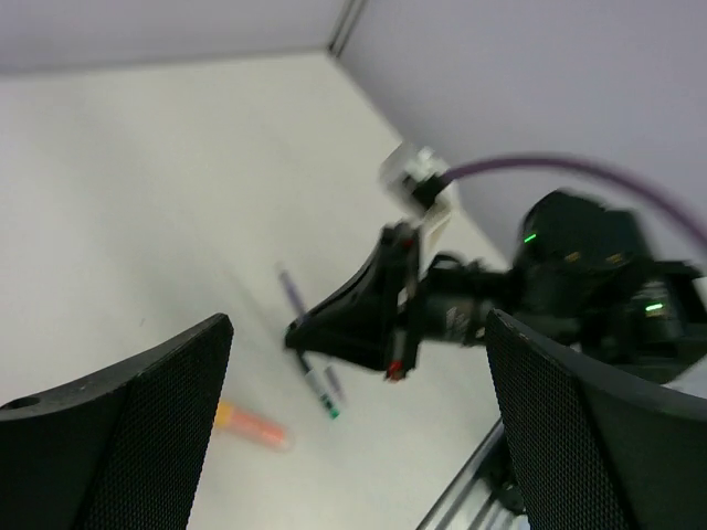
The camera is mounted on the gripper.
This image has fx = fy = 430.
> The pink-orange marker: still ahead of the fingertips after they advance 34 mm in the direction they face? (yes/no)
Yes.
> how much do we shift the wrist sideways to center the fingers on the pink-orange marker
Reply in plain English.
Seen from the wrist camera, the pink-orange marker is offset from the fingertips by 122 mm to the left.
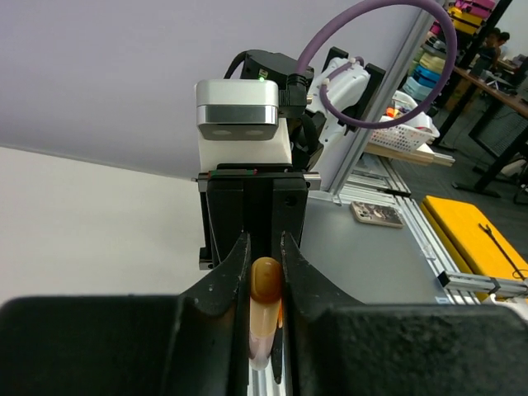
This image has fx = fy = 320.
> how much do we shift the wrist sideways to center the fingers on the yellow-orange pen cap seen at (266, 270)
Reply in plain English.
Seen from the wrist camera, the yellow-orange pen cap seen at (266, 270) is offset from the fingertips by 1 mm to the right.
